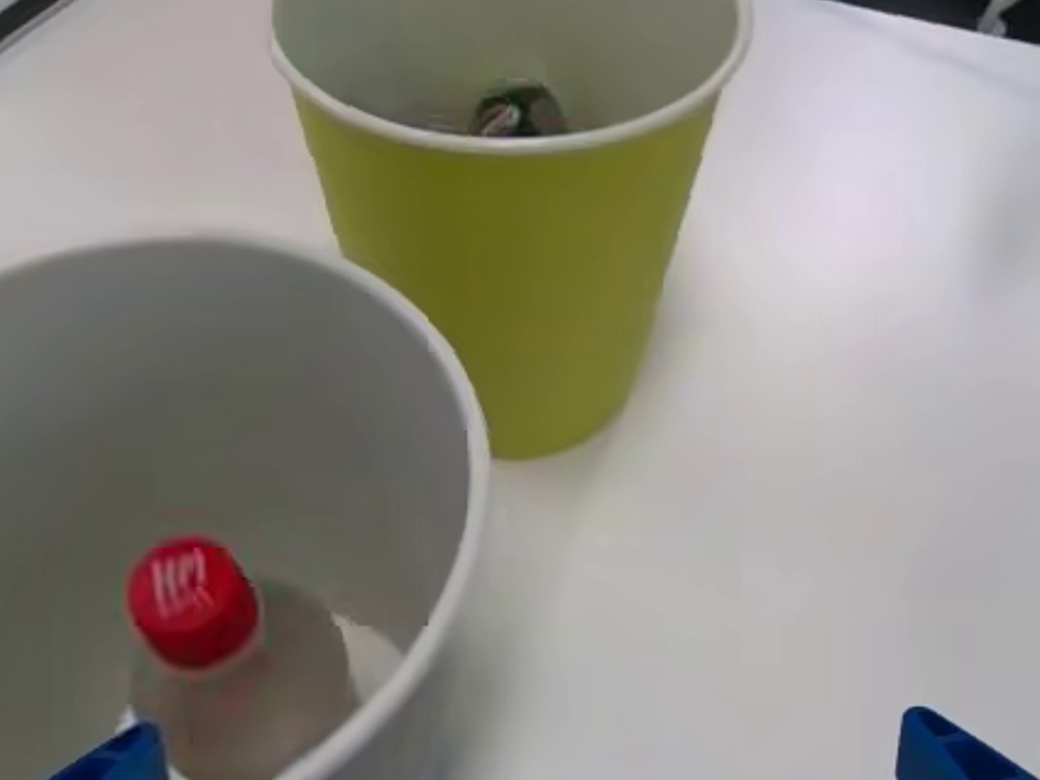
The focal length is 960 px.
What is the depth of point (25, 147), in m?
0.683
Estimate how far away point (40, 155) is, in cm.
67.8
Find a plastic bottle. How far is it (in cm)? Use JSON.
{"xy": [223, 668], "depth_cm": 29.6}
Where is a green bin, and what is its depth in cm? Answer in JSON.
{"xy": [532, 250], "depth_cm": 39.9}
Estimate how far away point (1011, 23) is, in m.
2.288
